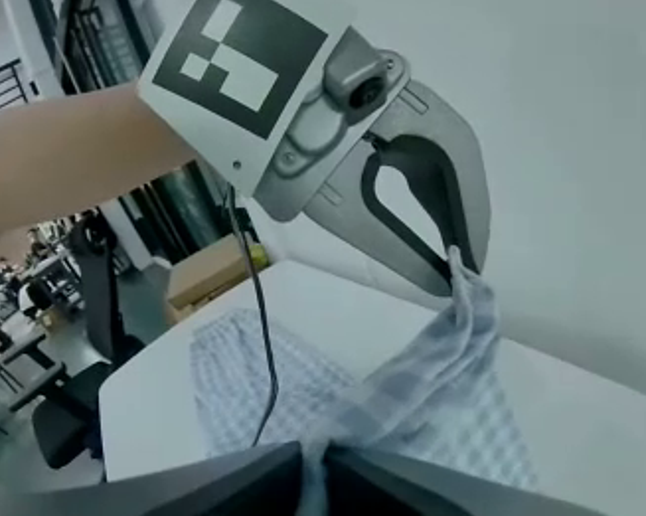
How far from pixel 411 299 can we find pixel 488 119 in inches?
14.74

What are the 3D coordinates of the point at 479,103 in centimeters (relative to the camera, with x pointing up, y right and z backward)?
(20.7, 20.3, -35.4)

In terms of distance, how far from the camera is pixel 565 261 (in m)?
0.36

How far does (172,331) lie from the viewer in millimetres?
691

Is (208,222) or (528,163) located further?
(208,222)

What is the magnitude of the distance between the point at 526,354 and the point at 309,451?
0.40 meters

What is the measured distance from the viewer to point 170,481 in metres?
0.06

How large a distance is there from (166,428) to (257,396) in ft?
0.58

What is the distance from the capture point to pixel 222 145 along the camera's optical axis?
0.376 feet

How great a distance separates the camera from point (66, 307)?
10.171 feet

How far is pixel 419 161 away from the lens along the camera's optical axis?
163 mm

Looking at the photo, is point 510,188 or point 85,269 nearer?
point 510,188

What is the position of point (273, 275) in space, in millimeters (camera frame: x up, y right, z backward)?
(-46, -132, -788)

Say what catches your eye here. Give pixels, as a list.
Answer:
- fabric (423,386)

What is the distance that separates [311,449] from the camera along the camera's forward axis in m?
0.09

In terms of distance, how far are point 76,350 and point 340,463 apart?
3508 mm

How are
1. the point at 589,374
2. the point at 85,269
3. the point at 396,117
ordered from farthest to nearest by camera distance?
the point at 85,269 > the point at 589,374 > the point at 396,117

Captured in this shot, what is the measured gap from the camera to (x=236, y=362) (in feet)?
1.67
